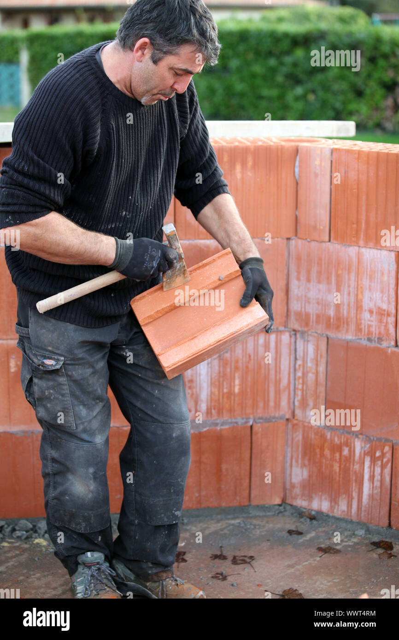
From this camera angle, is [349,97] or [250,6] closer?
[349,97]

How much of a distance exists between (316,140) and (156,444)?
84.7 inches

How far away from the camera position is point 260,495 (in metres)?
7.17

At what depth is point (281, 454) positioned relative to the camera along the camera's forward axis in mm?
7152

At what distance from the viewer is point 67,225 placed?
14.8ft

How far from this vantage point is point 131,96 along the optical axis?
15.3 ft

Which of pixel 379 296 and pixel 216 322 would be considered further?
pixel 379 296

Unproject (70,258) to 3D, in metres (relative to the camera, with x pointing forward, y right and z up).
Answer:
(4.63, -0.43, 0.20)

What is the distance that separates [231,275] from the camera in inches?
211

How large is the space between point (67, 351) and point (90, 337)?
0.40 ft

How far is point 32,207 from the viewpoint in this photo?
4367mm

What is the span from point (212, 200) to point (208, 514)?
7.08ft

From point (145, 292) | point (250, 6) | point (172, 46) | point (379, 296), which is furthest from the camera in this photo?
point (250, 6)

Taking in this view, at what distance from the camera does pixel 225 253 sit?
537 centimetres

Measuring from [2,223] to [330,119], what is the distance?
23.1 m

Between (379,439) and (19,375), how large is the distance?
5.69ft

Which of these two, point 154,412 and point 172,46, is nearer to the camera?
point 172,46

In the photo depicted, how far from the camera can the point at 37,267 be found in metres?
4.86

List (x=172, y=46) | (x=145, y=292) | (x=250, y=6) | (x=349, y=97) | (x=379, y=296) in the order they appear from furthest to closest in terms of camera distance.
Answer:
(x=250, y=6) → (x=349, y=97) → (x=379, y=296) → (x=145, y=292) → (x=172, y=46)

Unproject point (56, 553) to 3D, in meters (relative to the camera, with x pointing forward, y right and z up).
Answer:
(5.30, -0.55, -0.90)

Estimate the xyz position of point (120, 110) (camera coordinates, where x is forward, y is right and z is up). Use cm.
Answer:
(463, -26, 70)

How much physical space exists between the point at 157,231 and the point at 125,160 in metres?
0.60

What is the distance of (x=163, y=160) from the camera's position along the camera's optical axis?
5070mm
